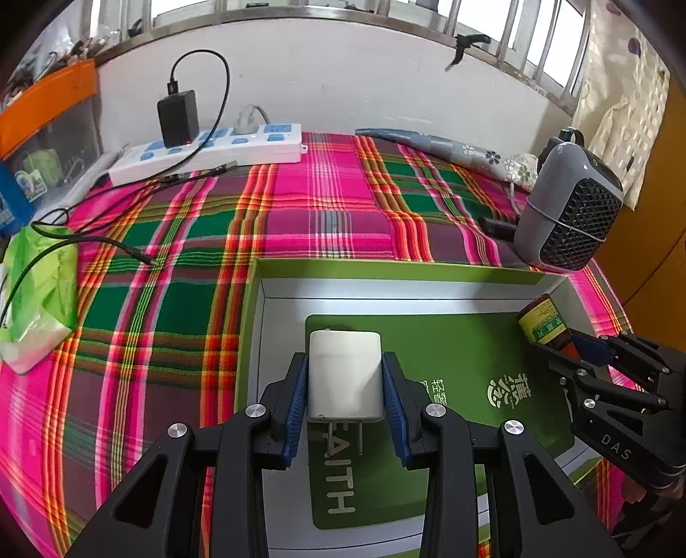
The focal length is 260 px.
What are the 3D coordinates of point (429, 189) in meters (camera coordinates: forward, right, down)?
(0.269, 0.098, -0.114)

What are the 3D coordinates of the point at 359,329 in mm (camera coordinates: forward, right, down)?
(151, 10, 22)

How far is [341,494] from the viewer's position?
97mm

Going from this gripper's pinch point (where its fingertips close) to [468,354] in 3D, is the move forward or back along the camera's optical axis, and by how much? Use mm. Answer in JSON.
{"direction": "forward", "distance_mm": 19}

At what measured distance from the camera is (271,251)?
18.1cm

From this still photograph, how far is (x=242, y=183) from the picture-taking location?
234 mm

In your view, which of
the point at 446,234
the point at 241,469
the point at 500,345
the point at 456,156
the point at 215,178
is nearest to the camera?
the point at 241,469

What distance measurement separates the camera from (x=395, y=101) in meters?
0.401

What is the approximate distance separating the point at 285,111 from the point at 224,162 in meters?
0.228

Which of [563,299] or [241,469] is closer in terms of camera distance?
[241,469]

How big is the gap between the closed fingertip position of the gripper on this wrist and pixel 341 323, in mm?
28

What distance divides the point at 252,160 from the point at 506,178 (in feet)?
1.145

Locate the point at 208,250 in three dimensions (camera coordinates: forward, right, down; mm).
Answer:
(174, -97, -30)

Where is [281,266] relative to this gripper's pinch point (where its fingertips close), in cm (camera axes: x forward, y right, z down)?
(0.5, -3.2, -4.8)

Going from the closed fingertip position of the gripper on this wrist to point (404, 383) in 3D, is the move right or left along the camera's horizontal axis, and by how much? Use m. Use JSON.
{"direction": "right", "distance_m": 0.023}

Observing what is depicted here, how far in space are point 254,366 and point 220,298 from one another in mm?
55

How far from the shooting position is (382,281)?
151 millimetres

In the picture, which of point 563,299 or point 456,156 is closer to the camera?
point 563,299

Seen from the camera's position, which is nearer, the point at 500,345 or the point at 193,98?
the point at 500,345

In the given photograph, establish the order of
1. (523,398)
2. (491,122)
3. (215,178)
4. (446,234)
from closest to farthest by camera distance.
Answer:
(523,398)
(446,234)
(215,178)
(491,122)

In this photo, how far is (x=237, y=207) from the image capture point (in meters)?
0.206

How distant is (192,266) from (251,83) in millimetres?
380

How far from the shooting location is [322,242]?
0.190 metres

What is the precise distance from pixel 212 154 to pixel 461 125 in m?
0.504

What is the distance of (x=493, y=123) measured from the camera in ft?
1.465

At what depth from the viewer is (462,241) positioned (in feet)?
0.696

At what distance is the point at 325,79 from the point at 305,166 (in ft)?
0.815
